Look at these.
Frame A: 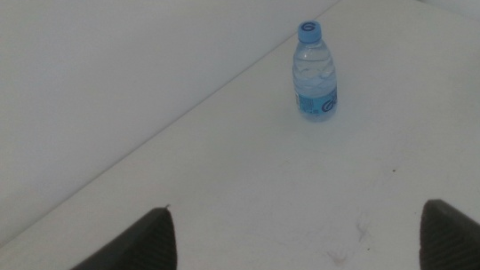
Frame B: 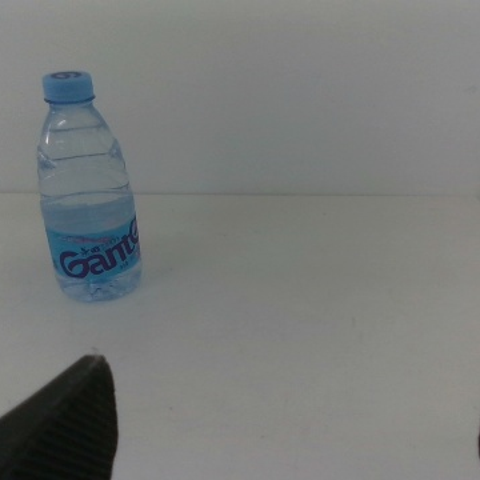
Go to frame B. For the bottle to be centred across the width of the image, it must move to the right.
